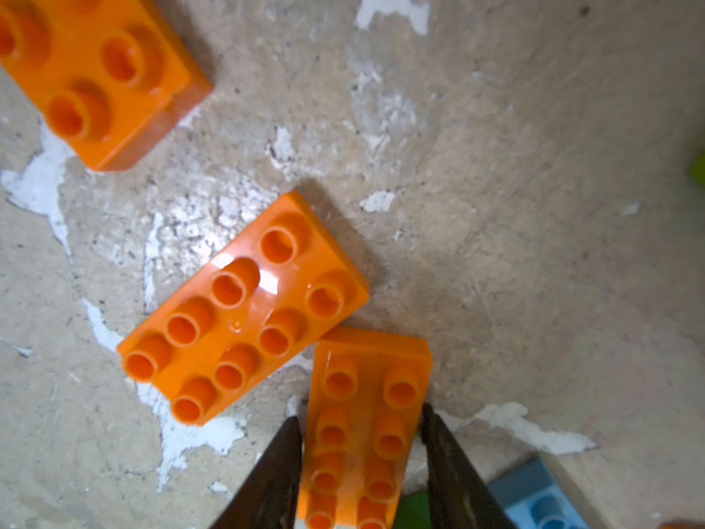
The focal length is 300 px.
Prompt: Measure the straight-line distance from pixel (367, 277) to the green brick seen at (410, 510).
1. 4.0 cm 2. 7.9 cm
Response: 2. 7.9 cm

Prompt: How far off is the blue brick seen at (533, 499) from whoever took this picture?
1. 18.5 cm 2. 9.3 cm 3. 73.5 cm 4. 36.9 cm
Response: 2. 9.3 cm

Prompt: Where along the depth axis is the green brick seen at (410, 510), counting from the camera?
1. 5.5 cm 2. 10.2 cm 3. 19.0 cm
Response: 2. 10.2 cm

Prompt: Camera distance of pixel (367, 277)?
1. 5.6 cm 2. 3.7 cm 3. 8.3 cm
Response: 3. 8.3 cm

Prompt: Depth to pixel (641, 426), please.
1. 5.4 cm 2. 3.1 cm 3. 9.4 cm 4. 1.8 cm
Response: 3. 9.4 cm

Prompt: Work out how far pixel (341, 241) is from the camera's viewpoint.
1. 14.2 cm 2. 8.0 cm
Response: 2. 8.0 cm

